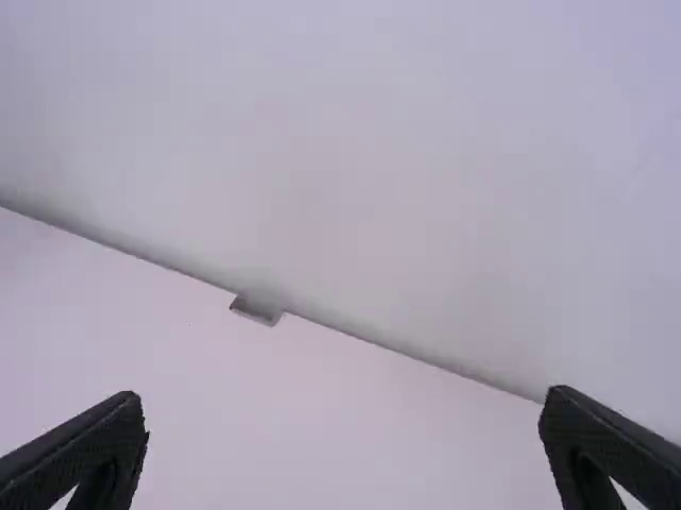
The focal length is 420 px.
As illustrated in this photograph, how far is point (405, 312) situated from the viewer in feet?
1.717

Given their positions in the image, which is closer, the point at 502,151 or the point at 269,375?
the point at 502,151

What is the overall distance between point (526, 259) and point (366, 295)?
0.192 m

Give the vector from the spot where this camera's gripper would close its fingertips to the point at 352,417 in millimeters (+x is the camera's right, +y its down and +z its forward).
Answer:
(11, 137, 360)

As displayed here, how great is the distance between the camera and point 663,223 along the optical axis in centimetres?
37.5

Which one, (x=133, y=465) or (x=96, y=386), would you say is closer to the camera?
(x=133, y=465)

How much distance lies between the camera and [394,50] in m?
0.363

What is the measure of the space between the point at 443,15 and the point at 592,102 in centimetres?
14.1

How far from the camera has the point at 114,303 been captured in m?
0.509

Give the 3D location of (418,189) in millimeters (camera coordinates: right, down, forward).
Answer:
(79, -72, 428)

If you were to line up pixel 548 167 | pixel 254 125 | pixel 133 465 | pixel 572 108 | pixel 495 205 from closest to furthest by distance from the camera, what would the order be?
pixel 133 465 → pixel 572 108 → pixel 548 167 → pixel 495 205 → pixel 254 125

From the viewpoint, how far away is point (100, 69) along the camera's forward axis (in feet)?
1.508

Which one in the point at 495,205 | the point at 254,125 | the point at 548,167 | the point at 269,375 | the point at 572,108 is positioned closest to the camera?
the point at 572,108

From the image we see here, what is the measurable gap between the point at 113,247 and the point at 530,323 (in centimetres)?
58.1

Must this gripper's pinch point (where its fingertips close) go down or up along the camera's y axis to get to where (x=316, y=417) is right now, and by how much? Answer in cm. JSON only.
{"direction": "down", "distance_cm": 13.4}

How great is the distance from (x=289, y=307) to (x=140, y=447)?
484 millimetres

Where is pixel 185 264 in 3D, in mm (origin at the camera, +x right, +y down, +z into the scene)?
(-222, 6, 592)

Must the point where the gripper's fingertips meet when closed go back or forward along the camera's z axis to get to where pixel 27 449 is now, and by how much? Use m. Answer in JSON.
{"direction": "back", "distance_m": 0.028}

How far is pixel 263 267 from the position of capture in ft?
1.811

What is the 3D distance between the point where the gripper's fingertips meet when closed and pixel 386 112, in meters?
0.349

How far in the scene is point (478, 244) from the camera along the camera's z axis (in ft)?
1.451

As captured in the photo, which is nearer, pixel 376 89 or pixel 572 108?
pixel 572 108

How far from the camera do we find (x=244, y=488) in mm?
377

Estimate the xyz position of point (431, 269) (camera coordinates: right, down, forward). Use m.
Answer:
(0.102, 0.011, 0.477)

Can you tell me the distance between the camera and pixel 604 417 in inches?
2.92

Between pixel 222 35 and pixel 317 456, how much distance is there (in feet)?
1.388

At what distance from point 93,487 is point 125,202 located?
551 millimetres
